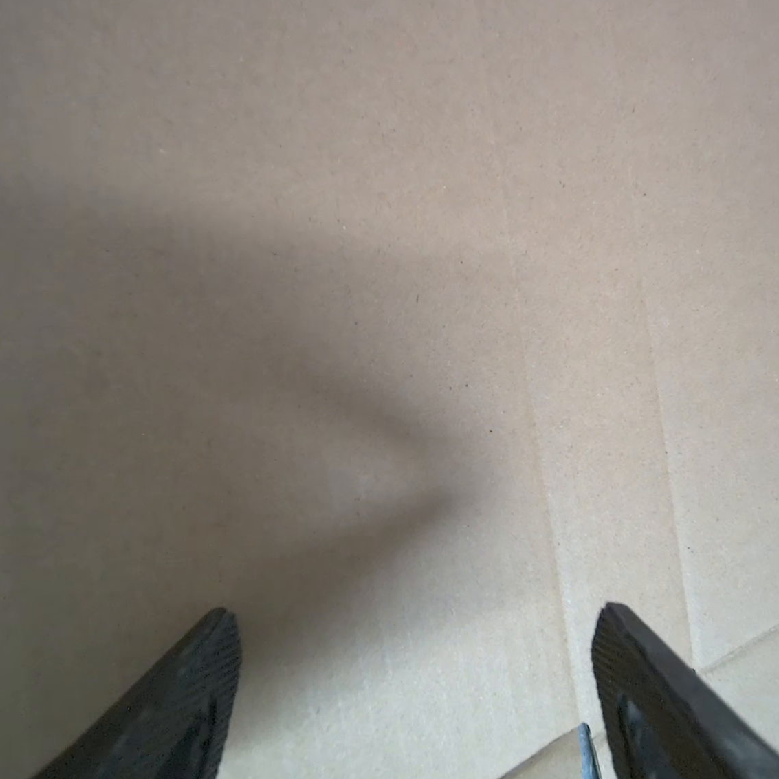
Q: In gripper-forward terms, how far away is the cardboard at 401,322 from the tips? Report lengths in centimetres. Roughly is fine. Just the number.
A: 5
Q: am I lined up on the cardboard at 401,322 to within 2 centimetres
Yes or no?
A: no
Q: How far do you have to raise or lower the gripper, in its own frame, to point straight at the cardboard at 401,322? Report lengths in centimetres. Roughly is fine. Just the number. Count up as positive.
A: 5
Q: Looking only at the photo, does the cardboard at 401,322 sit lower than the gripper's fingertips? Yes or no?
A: no
